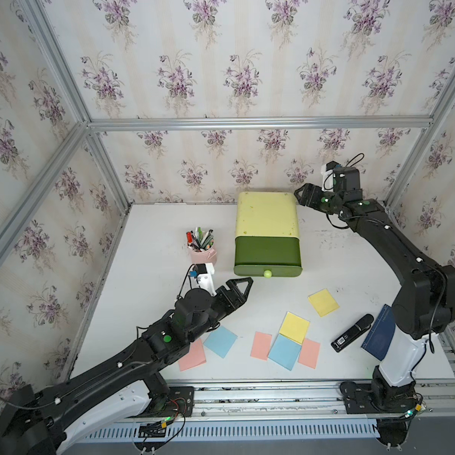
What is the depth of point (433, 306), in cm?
51.0
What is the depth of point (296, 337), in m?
0.86
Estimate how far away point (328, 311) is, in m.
0.91
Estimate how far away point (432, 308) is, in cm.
50.7
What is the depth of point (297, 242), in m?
0.85
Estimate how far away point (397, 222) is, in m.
1.24
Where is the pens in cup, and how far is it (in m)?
(197, 239), 0.982 m
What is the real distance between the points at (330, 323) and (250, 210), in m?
0.45
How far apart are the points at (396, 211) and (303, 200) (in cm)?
66.8
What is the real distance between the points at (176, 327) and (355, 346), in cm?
56.6
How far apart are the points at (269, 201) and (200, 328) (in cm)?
47.6
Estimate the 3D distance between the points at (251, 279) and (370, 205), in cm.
34.0
